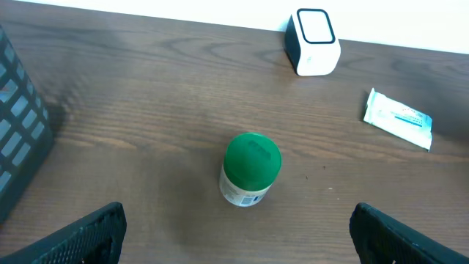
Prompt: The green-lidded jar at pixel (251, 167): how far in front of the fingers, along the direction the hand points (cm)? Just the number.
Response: 15.0

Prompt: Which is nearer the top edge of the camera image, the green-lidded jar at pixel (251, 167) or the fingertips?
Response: the green-lidded jar at pixel (251, 167)

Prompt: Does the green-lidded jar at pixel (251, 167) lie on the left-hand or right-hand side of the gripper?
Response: right

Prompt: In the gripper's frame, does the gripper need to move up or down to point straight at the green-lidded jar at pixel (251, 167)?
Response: down

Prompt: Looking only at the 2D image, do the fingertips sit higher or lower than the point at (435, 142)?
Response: lower

